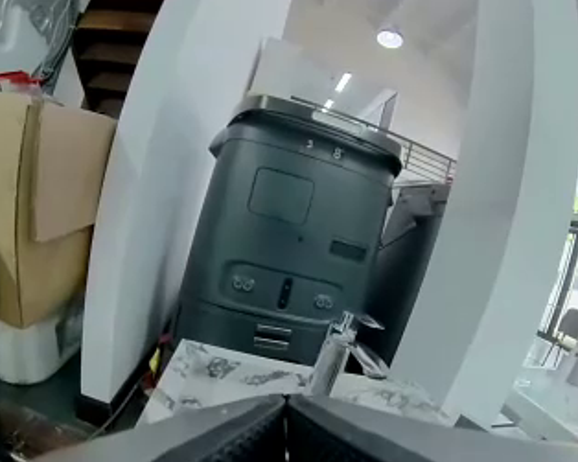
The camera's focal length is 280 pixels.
Question: The spot at (129, 41) closer than 300 centimetres to the lens? Return a boolean.
Answer: true

Question: In terms of depth, which comes first from the camera: the spot at (411, 133) or the spot at (383, 247)? Reply in plain English.
Answer: Comparing the spot at (411, 133) and the spot at (383, 247), the smaller distance from the camera belongs to the spot at (383, 247).

Question: If you stretched a string from the spot at (523, 413) straight to the spot at (170, 133), how long would it be? Roughly is fine. Reply in plain English.
Answer: As the crow flies, the spot at (523, 413) to the spot at (170, 133) is 118 centimetres.

Question: I'm trying to tell which is farther from the camera, the spot at (260, 67) or the spot at (170, 133). Reply in plain English.
Answer: Of the two, the spot at (260, 67) and the spot at (170, 133), the farther is the spot at (260, 67).

